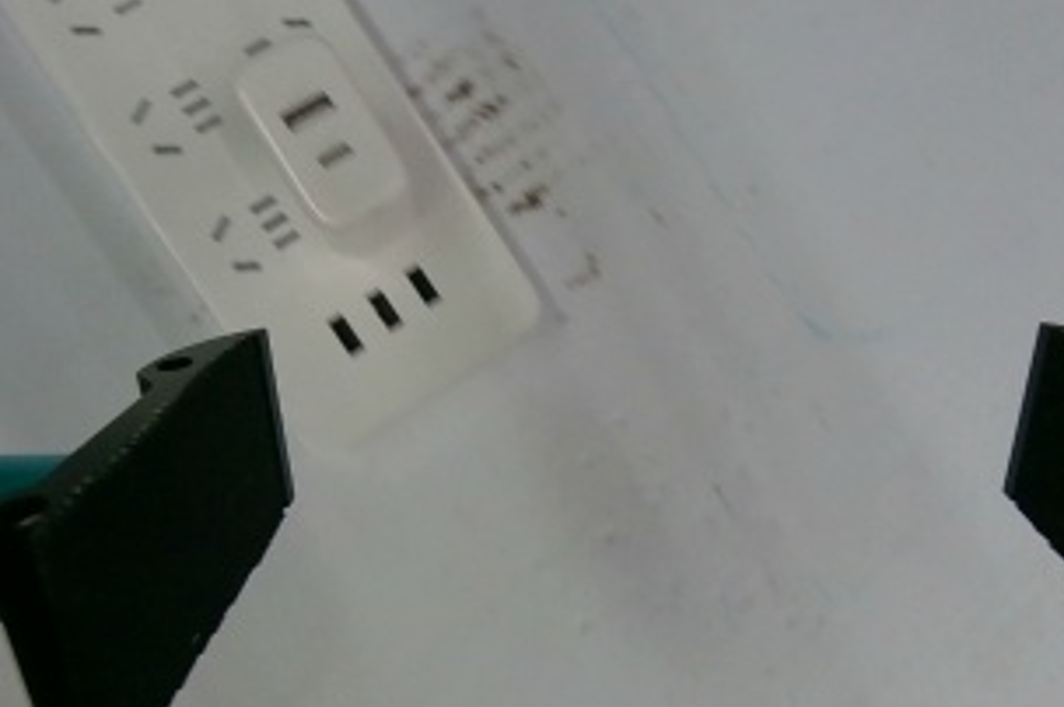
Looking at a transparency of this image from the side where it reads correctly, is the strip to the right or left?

Left.

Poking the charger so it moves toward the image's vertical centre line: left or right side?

Left.

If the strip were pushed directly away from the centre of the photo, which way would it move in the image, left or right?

Left.

